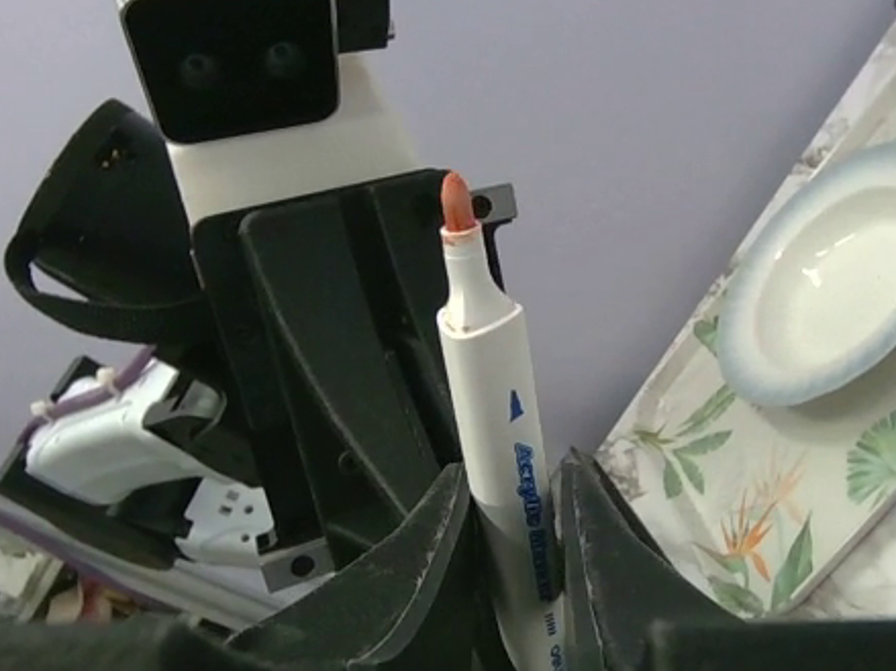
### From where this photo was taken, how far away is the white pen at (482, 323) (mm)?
109 mm

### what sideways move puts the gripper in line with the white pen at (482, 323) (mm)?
left by 4 mm

